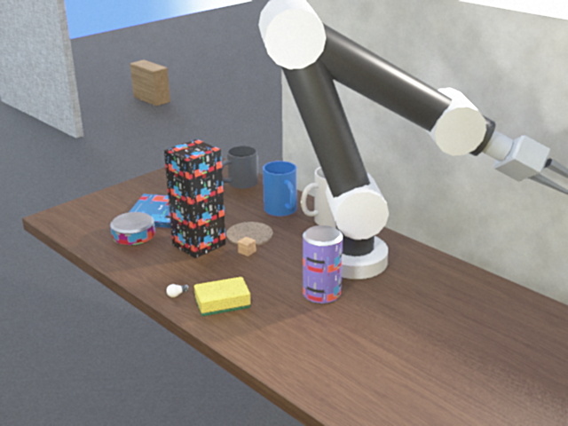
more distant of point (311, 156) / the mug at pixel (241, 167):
point (311, 156)
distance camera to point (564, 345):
4.0 ft
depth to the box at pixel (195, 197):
4.6 ft
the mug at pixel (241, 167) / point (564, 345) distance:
2.6 ft
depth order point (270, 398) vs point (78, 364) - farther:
point (78, 364)
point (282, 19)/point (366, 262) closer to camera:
point (282, 19)
